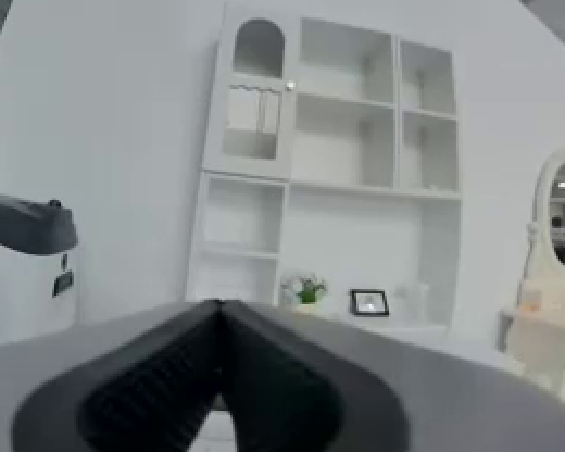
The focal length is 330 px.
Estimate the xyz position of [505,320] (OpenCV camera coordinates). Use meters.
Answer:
(1.150, 0.532, 1.626)

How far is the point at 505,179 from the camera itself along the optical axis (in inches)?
63.03

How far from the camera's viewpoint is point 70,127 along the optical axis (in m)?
1.140

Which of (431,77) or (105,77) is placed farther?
(431,77)

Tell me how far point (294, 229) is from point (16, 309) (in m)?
1.006

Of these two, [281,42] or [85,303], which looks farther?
[85,303]

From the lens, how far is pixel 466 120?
1.536 m

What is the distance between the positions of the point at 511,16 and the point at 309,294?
2083 mm

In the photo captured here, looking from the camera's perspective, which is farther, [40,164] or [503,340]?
[503,340]

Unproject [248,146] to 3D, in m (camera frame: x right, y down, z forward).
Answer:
(-0.108, -0.258, 1.050)

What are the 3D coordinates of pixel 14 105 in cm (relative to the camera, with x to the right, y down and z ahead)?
(-117.9, -47.5, 107.6)

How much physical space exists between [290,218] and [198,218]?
434 mm

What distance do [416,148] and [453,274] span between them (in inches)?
22.58

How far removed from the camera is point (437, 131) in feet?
4.359

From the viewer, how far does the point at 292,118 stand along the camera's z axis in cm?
107.3

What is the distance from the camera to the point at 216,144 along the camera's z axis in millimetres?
1025

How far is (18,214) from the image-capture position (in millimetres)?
681

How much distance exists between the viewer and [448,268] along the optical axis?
4.297 ft

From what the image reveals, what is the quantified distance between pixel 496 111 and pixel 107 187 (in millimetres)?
1961

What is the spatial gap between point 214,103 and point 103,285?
0.851 metres

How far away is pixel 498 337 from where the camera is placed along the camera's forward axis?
1622 millimetres
